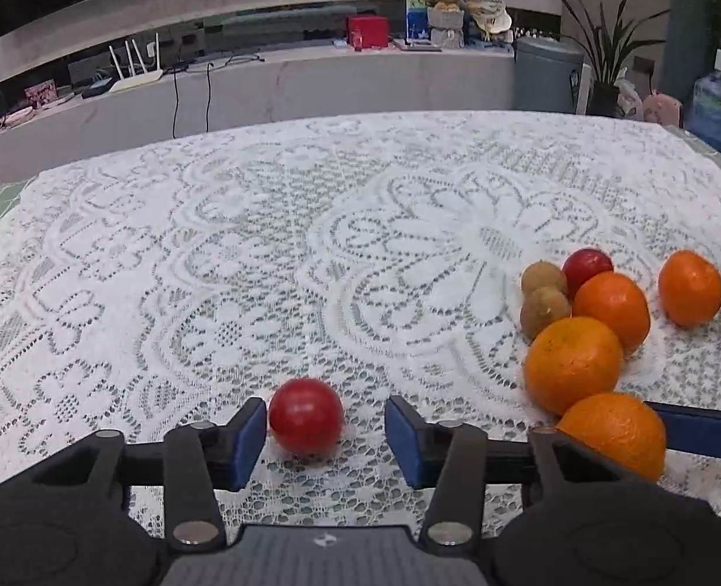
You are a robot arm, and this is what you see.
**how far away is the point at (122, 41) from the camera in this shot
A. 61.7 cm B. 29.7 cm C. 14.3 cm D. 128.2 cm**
D

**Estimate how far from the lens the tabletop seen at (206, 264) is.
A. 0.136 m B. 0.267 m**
B

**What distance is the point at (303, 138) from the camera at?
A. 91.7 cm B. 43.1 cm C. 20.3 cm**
B

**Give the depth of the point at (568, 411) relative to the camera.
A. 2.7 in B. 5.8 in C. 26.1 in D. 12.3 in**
B

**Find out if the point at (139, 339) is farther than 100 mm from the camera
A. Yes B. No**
A

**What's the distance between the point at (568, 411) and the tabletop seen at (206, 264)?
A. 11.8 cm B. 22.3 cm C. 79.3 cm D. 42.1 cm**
B

